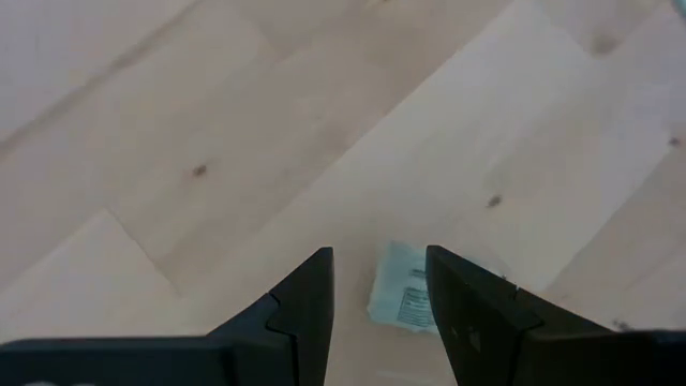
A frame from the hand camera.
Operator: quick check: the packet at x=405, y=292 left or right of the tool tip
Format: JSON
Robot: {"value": "right"}
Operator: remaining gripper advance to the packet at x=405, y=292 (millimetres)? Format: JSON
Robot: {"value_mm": 10}
